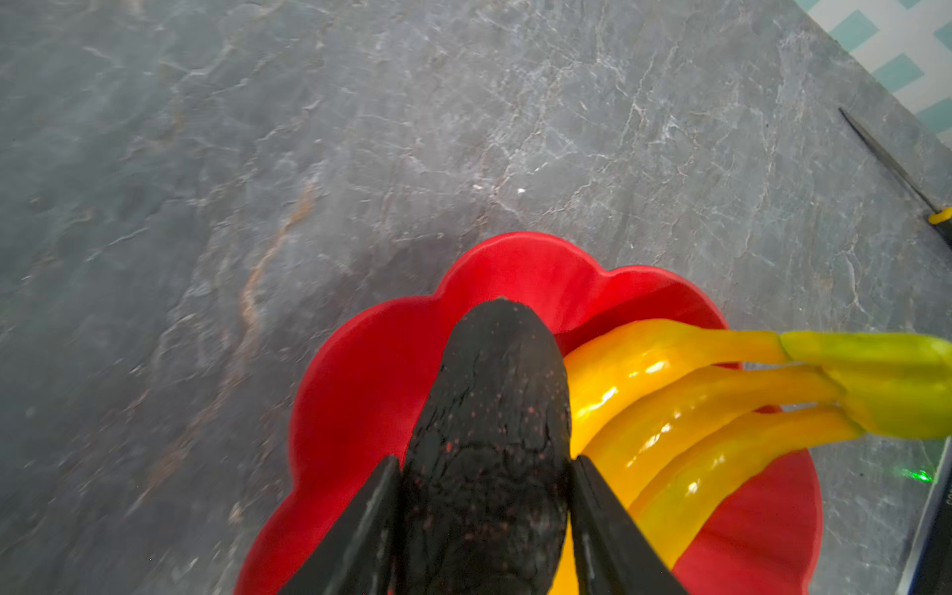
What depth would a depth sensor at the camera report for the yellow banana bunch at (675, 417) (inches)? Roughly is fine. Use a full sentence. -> The estimated depth of the yellow banana bunch at (675, 417) from the camera is 6 inches.
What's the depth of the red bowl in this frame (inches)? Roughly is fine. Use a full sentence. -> In camera coordinates, the red bowl has a depth of 6 inches.
